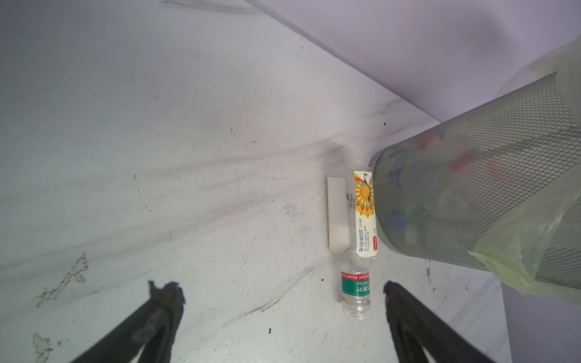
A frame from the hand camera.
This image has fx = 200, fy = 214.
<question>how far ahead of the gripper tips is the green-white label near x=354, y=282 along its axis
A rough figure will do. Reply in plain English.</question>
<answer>Measured along the approach axis, the fingertips are short of the green-white label near x=354, y=282 by 13 cm.</answer>
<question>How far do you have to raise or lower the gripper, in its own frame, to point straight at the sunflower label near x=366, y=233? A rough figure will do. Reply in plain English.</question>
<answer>The up/down offset of the sunflower label near x=366, y=233 from the tool axis, in the gripper's own frame, is 11 cm down.</answer>
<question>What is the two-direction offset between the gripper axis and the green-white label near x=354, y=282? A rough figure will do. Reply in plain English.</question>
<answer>Aligning the claw with the green-white label near x=354, y=282 in the tool frame takes 10 cm right and 17 cm down.</answer>
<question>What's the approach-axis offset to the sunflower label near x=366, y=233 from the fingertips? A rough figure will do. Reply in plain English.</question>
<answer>The forward offset of the sunflower label near x=366, y=233 from the gripper's fingertips along the tool axis is 16 cm.</answer>
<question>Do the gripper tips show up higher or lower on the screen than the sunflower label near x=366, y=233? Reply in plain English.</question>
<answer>The gripper tips are lower in the picture.</answer>
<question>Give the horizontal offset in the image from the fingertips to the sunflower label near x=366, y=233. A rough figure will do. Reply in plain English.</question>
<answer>The side-to-side move that centers the gripper on the sunflower label near x=366, y=233 is 11 cm right.</answer>
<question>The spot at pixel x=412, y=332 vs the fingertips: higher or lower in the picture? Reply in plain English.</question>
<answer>The spot at pixel x=412, y=332 is lower in the picture.</answer>
